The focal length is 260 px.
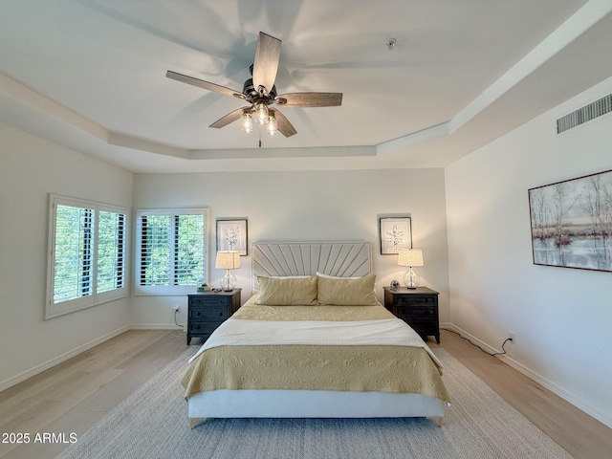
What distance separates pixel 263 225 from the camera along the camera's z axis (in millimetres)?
4395

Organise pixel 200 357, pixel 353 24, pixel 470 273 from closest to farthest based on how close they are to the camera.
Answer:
1. pixel 353 24
2. pixel 200 357
3. pixel 470 273

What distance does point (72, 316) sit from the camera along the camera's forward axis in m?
3.38

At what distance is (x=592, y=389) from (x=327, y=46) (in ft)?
11.4

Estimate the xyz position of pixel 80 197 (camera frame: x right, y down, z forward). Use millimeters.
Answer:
(-3072, -437, 3529)

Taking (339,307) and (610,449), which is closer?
(610,449)

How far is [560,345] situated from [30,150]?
231 inches

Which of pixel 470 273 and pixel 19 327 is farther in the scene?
pixel 470 273

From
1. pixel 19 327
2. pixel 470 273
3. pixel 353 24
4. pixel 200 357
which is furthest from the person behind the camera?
pixel 470 273

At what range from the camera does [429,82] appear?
2.28 meters

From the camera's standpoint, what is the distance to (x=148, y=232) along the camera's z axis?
14.5ft

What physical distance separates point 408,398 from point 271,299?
1.91m

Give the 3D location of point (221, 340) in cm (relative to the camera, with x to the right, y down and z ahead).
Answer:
(-72, 95, 220)

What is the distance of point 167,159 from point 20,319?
8.13 ft

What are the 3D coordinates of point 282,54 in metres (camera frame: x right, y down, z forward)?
(-0.17, -1.30, 1.91)

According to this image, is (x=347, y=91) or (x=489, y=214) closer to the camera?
(x=347, y=91)

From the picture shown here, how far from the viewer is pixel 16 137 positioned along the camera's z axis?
2.79m

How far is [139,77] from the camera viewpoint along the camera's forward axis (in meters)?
2.18

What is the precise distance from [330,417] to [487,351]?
2.49 meters

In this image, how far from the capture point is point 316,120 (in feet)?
9.74

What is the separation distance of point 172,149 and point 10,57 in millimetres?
1830

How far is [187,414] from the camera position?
2207 mm

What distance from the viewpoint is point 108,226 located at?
4016mm
